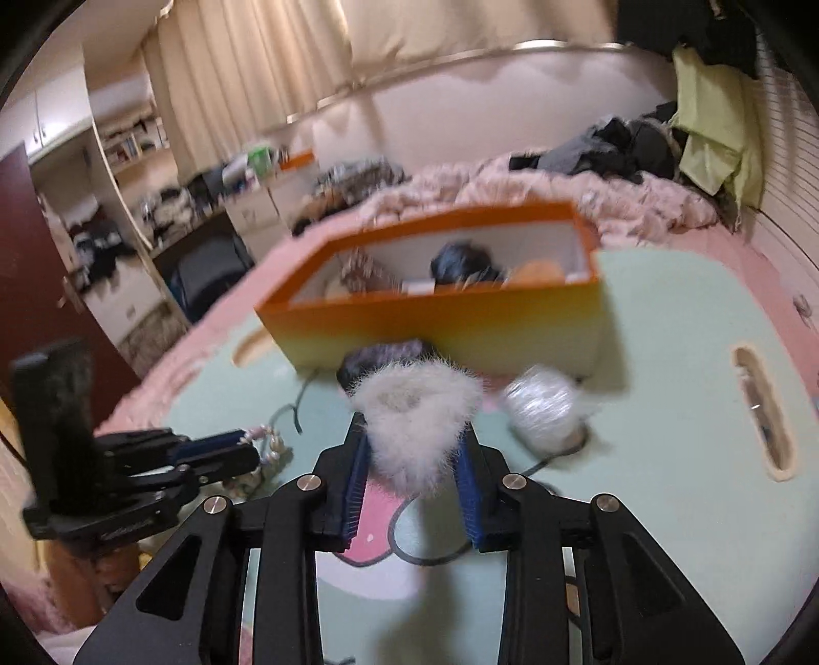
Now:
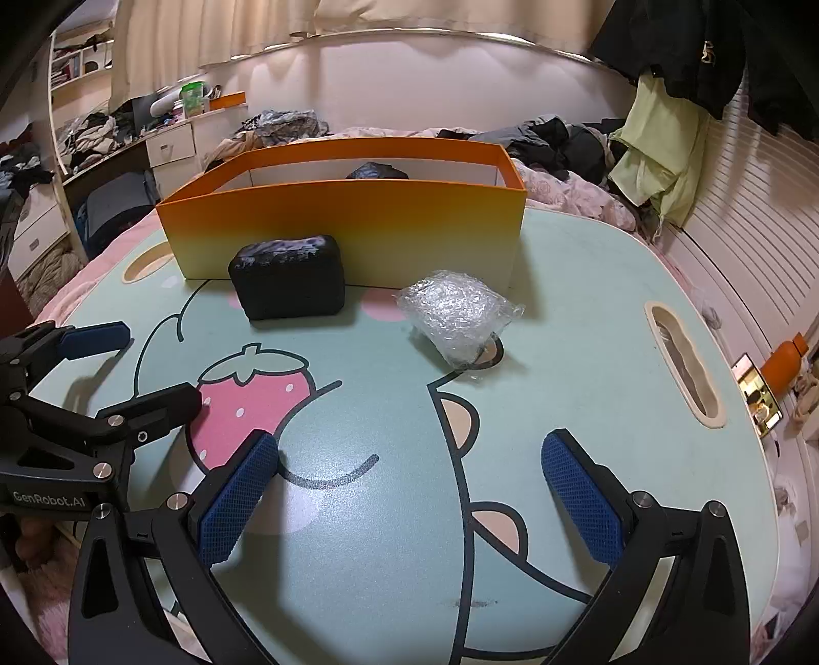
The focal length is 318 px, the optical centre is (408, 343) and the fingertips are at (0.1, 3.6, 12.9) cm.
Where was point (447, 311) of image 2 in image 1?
[536, 411]
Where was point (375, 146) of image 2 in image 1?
[452, 221]
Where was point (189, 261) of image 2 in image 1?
[295, 355]
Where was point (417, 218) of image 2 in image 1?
[502, 317]
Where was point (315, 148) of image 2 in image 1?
[395, 227]
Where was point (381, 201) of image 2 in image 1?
[468, 306]
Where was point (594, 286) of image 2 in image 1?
[678, 336]
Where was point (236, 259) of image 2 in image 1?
[343, 368]
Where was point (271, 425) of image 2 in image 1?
[387, 514]
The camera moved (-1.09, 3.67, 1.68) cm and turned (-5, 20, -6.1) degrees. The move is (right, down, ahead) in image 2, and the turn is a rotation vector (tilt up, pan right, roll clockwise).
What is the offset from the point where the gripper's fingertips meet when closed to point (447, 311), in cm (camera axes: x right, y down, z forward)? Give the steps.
In image 1: (536, 411)
Lens distortion: too large to triangulate
Depth: about 13.4 cm
Right of the camera = (x - centre x) * depth / focal length = (447 - 408) * 13.4 / 318 = 1.6 cm
Down from the camera = (y - centre y) * depth / focal length = (311 - 343) * 13.4 / 318 = -1.3 cm
Offset = (right, down, depth) - fingertips = (1.6, -1.3, 13.4) - (0.1, 3.6, 12.9) = (1.5, -4.9, 0.5) cm
Would closing now pinch that exact spot? no
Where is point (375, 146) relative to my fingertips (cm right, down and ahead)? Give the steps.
In image 1: (452, 221)
Lens distortion: too large to triangulate
Depth: about 22.4 cm
Right of the camera: about -2.7 cm
Down from the camera: about -16.3 cm
Offset = (right, down, depth) - fingertips = (-2.7, -16.3, 22.4) - (0.1, 3.6, 12.9) = (-2.8, -19.9, 9.5) cm
Would closing now pinch that exact spot? no
